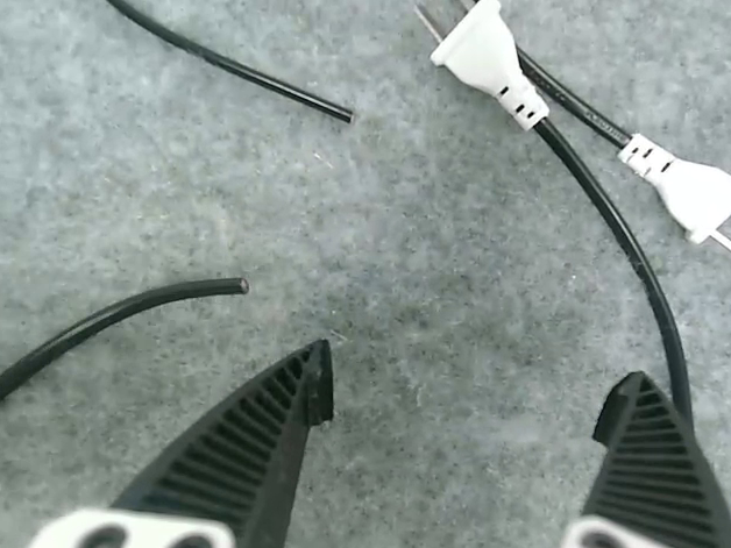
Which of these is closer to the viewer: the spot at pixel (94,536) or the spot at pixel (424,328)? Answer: the spot at pixel (94,536)
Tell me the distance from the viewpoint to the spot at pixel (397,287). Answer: 6.1 in
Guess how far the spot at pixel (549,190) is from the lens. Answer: 6.6 in
